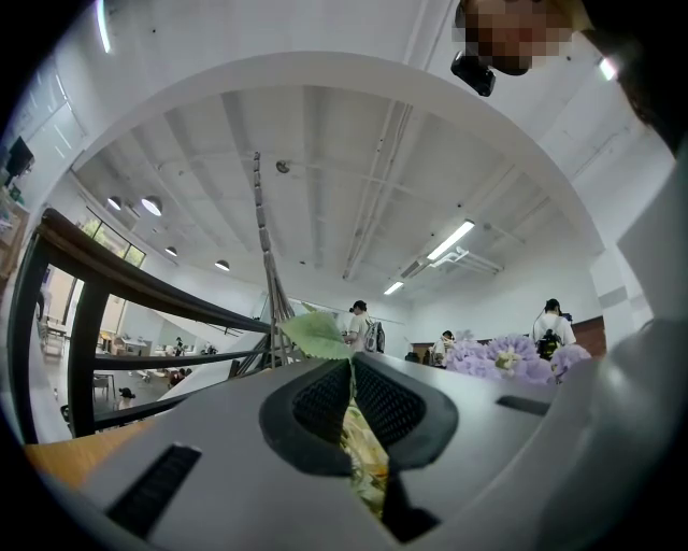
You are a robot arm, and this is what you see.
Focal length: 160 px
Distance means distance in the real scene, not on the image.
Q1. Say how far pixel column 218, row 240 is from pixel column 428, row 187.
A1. 749 centimeters

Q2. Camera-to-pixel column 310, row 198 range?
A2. 321 centimeters

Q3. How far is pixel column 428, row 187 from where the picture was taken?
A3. 240 centimeters

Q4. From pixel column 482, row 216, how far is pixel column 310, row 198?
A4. 343 centimeters

